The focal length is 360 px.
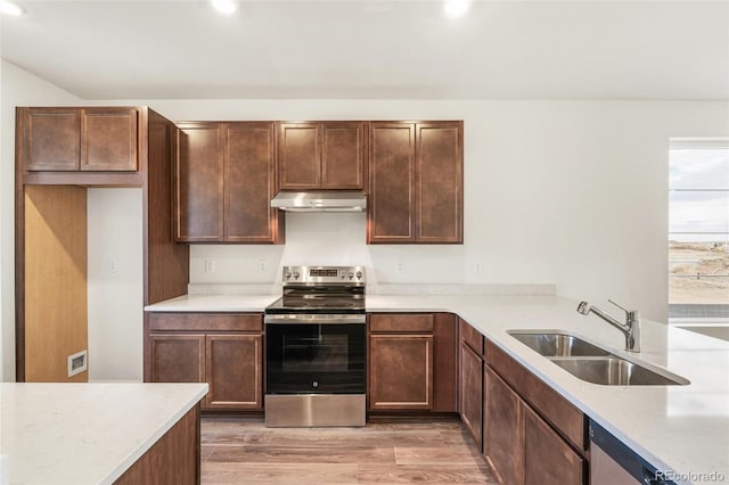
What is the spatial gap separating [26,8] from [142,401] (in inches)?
93.8

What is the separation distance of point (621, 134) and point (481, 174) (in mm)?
1357

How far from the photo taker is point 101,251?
3.34 meters

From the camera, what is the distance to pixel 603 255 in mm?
3389

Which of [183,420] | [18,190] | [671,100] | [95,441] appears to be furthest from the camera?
[671,100]

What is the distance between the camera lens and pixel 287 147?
10.2ft

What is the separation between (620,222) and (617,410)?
2.91m

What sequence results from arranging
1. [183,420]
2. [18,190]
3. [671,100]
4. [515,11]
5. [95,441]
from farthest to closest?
1. [671,100]
2. [18,190]
3. [515,11]
4. [183,420]
5. [95,441]

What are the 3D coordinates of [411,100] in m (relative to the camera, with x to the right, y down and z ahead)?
(0.44, -1.33, 3.38)

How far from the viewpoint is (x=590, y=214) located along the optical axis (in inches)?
134

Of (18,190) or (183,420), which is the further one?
(18,190)

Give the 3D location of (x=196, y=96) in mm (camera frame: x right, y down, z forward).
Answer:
(-1536, -1338, 3283)

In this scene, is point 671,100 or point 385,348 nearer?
point 385,348

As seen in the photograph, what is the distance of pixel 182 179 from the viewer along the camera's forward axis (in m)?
3.10

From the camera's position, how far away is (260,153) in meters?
3.12

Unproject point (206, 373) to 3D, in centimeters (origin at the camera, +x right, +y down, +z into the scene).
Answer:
(-122, 102, 278)

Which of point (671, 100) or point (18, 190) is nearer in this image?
point (18, 190)

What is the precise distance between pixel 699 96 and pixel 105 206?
5.54 m

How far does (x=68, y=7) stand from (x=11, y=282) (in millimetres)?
1994

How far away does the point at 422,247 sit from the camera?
11.1 ft

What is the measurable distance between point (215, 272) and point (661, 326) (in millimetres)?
3408

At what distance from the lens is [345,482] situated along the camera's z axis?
2117 mm

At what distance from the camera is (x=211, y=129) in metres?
3.11
